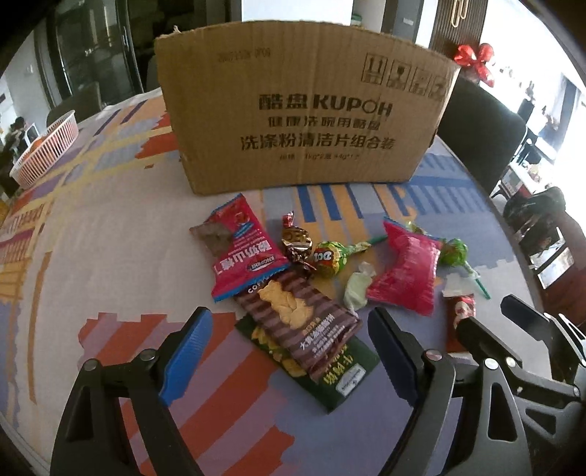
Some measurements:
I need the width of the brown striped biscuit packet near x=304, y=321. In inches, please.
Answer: 1.6 in or so.
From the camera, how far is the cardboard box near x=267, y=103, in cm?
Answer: Its depth is about 13.1 cm.
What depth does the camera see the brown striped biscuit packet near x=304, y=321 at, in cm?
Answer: Around 12.8 cm.
